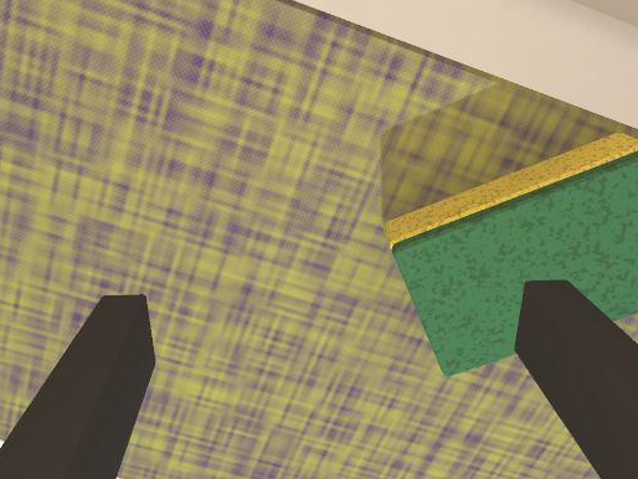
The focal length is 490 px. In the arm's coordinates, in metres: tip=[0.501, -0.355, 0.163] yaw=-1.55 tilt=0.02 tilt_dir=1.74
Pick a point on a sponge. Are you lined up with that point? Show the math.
Sponge: pixel (543, 232)
Spot straight below the gripper: (316, 179)
Gap right in the picture ~ 0.079 m
Gap up in the picture ~ -0.013 m
Picture right, in the arm's axes = (cos(yaw), sin(yaw)) = (cos(-1.55), sin(-1.55)) = (0.021, -1.000)
Picture up, in the arm's axes = (-sin(yaw), cos(yaw)) = (1.000, 0.021)
Move = gap right * picture right + gap up * picture up = 0.079 * (0.021, -1.000) + (-0.013) * (1.000, 0.021) = (-0.011, -0.079) m
Goal = tip + move = (0.501, -0.355) + (-0.011, -0.079) = (0.490, -0.434) m
Distance to move = sqrt((-0.011)**2 + (-0.079)**2) = 0.080 m
Lined up (within 0.02 m)? 0.080 >= 0.02, so no
